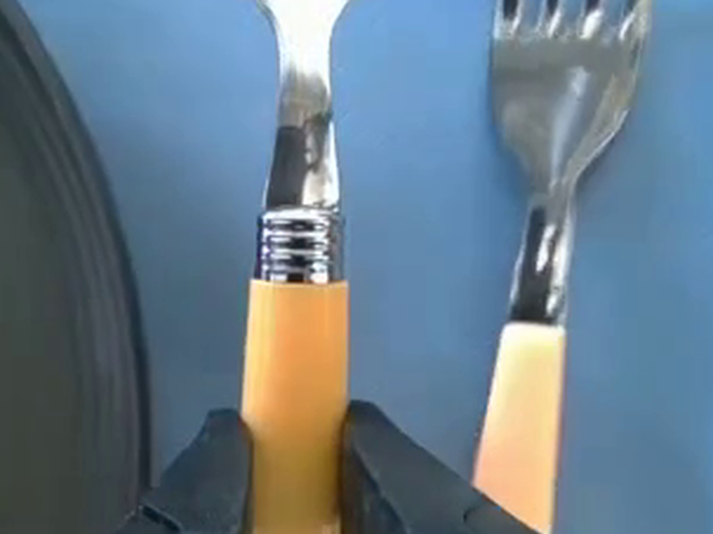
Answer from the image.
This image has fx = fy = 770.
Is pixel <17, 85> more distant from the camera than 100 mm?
yep
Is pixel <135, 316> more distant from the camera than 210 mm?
nope
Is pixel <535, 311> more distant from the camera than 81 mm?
yep
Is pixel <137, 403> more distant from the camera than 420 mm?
nope
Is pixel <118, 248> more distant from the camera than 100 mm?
yep
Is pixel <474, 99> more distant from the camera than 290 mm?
nope
